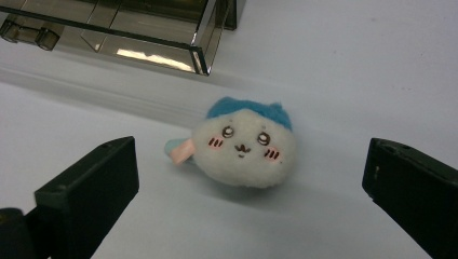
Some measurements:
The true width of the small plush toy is 61 mm.
